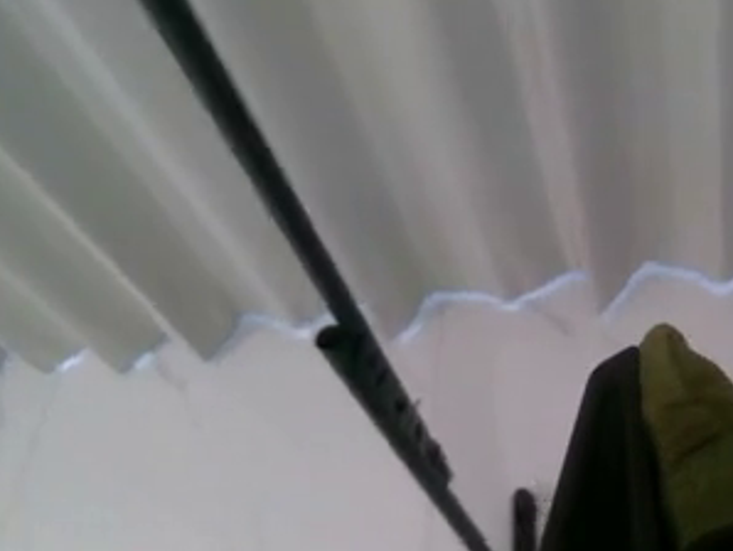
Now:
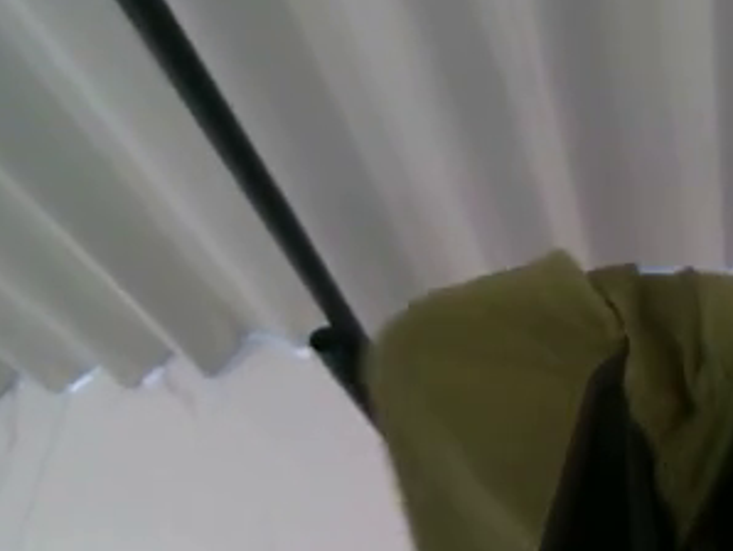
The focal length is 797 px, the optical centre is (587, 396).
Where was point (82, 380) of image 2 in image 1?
[72, 360]
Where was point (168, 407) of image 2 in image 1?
[160, 391]
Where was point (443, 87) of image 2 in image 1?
[452, 78]
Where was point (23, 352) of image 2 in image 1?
[13, 332]
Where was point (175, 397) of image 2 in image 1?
[168, 381]
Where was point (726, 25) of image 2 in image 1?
out of view
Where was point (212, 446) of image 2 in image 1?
[205, 433]
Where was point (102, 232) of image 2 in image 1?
[99, 213]
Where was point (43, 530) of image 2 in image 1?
[30, 513]
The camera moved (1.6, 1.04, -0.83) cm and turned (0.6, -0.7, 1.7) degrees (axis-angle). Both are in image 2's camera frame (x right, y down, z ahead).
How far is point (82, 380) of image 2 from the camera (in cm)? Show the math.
In image 1: (72, 360)
Lens distortion: too large to triangulate
Depth: about 162.8 cm
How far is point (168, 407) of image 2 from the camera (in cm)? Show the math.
In image 1: (160, 391)
Lens distortion: small
Without the rotation = (160, 391) rotated by (-0.6, 0.7, -1.7) degrees = (173, 412)
Parallax in x = 173 - 168 = 5 px, too small to triangulate
Depth: about 156.1 cm
